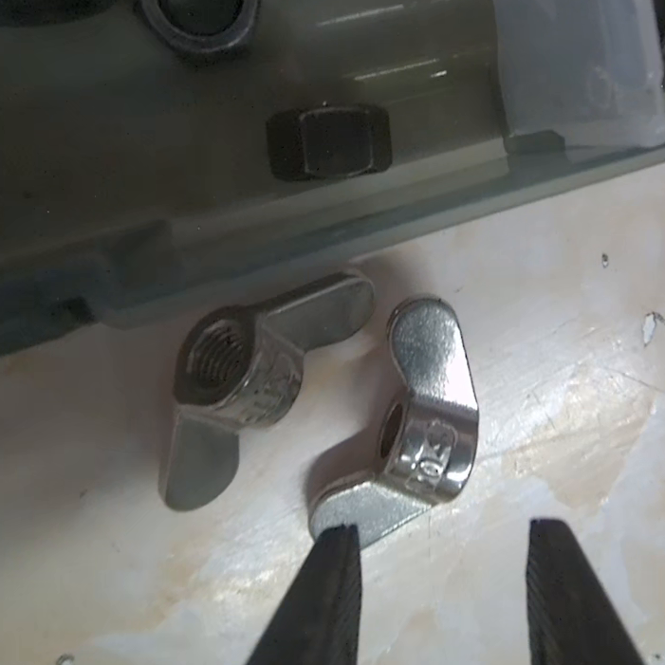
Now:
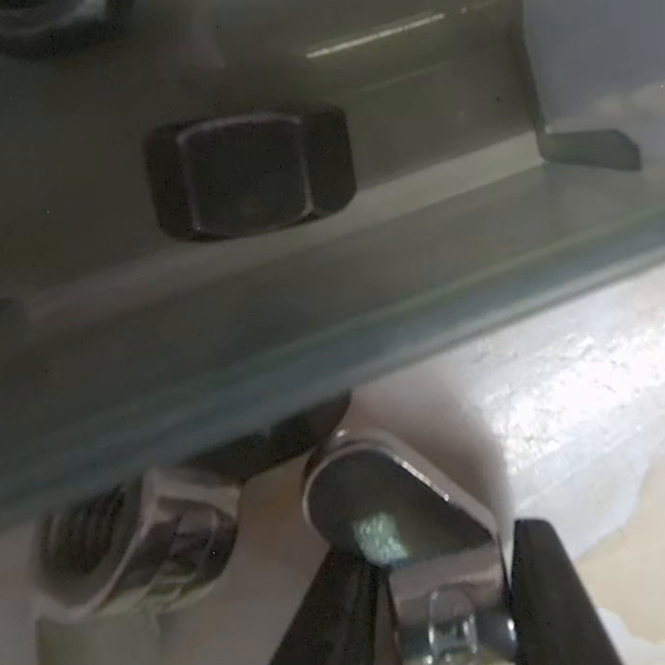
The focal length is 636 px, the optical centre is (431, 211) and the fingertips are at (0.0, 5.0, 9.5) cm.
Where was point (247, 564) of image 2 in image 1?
[296, 419]
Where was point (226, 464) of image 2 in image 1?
[298, 338]
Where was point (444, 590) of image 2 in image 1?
[440, 424]
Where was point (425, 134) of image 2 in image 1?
[433, 134]
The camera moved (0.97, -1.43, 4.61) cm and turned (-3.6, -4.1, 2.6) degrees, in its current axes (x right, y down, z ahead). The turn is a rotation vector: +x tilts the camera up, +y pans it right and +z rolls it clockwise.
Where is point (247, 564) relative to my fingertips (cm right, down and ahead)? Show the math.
Same point in image 1: (296, 419)
Lens distortion: small
Without the rotation = (296, 419) rotated by (3.6, 4.1, -2.6) degrees = (353, 378)
Disparity in y = 378 - 564 = -186 px
Pixels from centre = 378 - 211 = 167 px
Depth = (focal length * move down - pixels from centre * move ahead) / disparity = (636 * (-1.43) - 167 * 4.61) / (-186) = (-909.48 - 769.87) / (-186) = -1679.35 / (-186) = 9.0 cm
Right of the camera ≈ -2.6 cm
Down from the camera ≈ 4.7 cm
Offset = (right, down, depth) - fingertips = (-2.6, 4.7, 9.0) - (0.0, 5.0, 9.5) = (-2.6, -0.3, -0.5) cm
Between the fingers? maybe
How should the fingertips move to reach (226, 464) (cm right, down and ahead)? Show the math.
Same point in image 1: (298, 338)
Lens distortion: small
Without the rotation = (298, 338) rotated by (3.6, 4.1, -2.6) degrees = (351, 300)
Disparity in y = 300 - 464 = -164 px
Pixels from centre = 300 - 211 = 89 px
Depth = (focal length * move down - pixels from centre * move ahead) / disparity = (636 * (-1.43) - 89 * 4.61) / (-164) = (-909.48 - 410.29) / (-164) = -1319.77 / (-164) = 8.0 cm
Right of the camera ≈ -2.6 cm
Down from the camera ≈ 3.0 cm
Offset = (right, down, depth) - fingertips = (-2.6, 3.0, 8.0) - (0.0, 5.0, 9.5) = (-2.6, -2.0, -1.5) cm
Between the fingers? no
